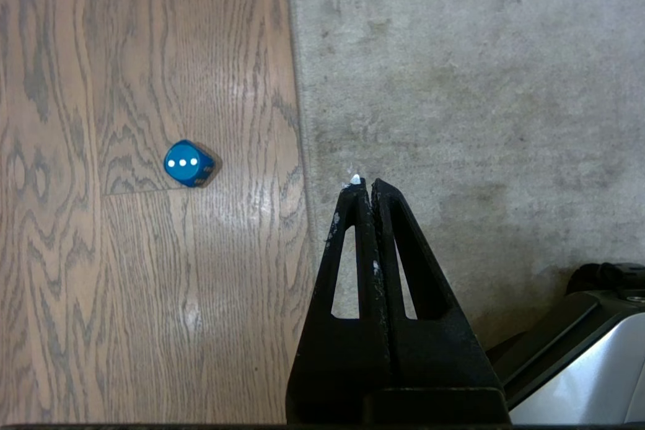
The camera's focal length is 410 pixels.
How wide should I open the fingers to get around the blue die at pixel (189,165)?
6 centimeters

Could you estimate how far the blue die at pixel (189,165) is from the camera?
52 centimeters

